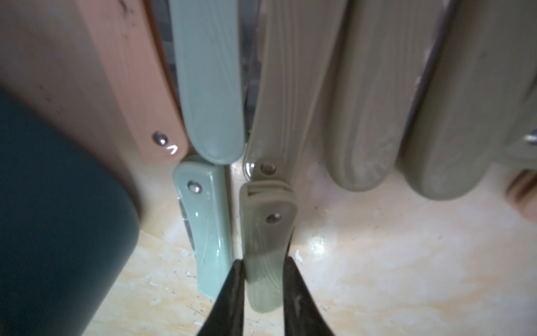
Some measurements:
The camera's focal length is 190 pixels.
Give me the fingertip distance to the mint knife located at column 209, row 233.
34 mm
